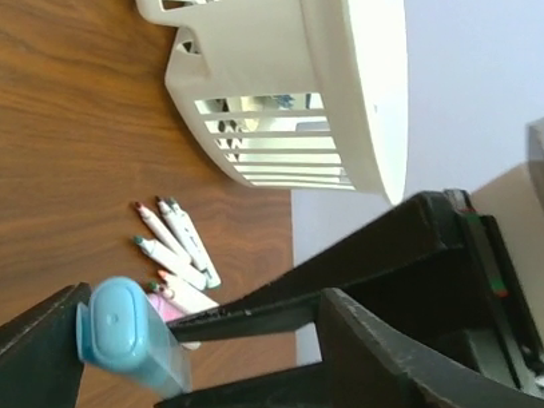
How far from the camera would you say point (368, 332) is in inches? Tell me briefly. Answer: Somewhere near 4.4 inches.
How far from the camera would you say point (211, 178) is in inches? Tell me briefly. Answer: Somewhere near 19.2 inches.
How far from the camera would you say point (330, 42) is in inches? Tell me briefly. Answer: Somewhere near 12.6 inches.
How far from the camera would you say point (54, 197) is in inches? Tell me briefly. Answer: Somewhere near 11.3 inches.
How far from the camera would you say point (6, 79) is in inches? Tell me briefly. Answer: Somewhere near 10.1 inches.
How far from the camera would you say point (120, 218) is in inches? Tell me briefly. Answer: Somewhere near 13.6 inches.
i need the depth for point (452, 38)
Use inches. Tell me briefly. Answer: Somewhere near 29.1 inches.
